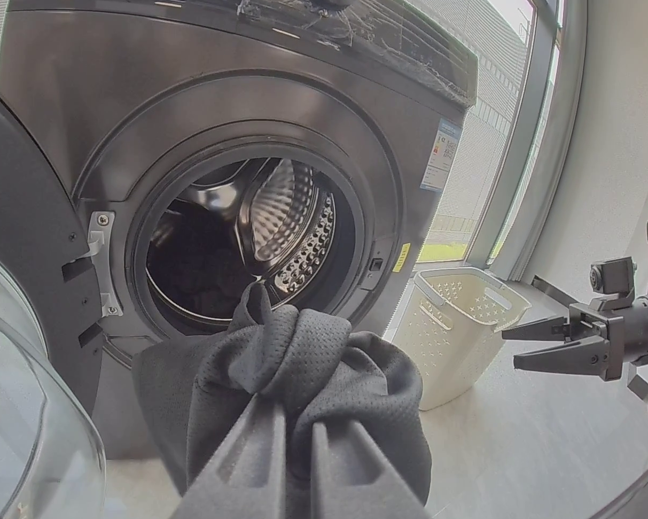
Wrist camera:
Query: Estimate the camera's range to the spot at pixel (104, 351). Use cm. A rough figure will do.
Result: 27cm.
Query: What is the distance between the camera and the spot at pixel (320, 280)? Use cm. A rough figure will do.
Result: 46cm.
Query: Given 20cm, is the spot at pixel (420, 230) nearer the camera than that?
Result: No.
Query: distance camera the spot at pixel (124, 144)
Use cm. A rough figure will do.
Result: 19cm.
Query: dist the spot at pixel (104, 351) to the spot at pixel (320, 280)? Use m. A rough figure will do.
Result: 0.33m.
